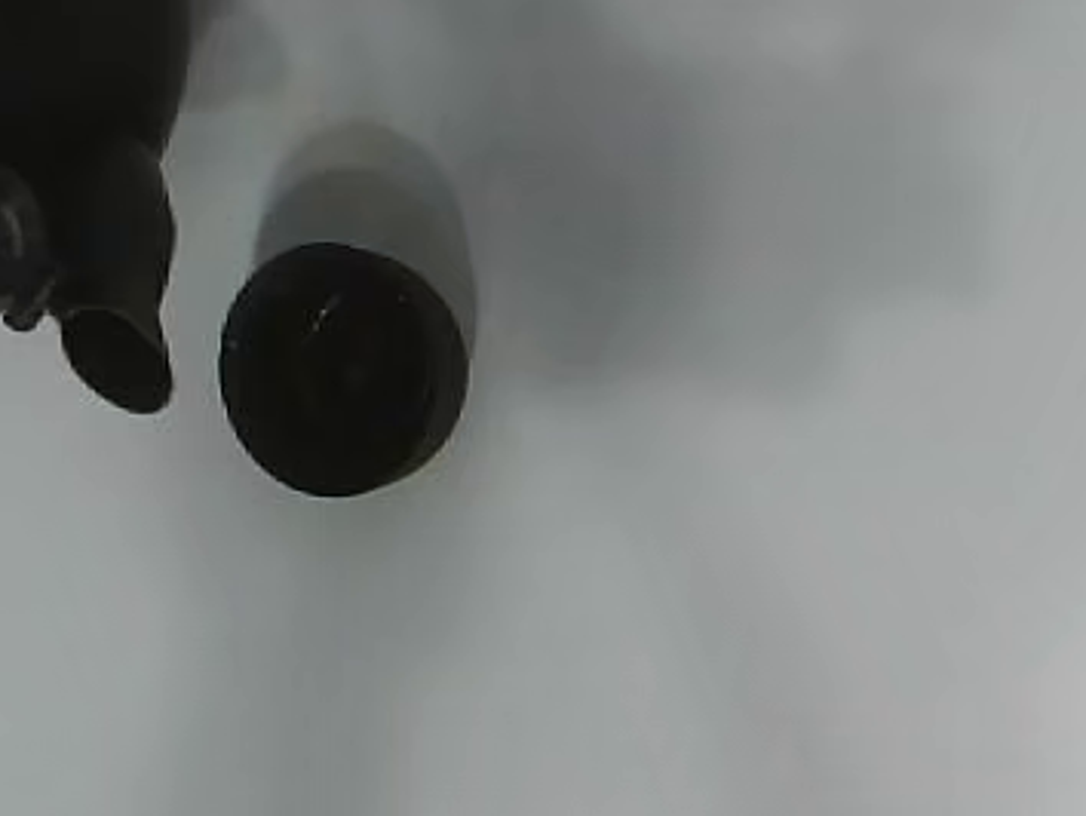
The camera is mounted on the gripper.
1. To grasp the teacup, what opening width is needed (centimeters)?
4.9
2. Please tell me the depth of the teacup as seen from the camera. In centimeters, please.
32.4
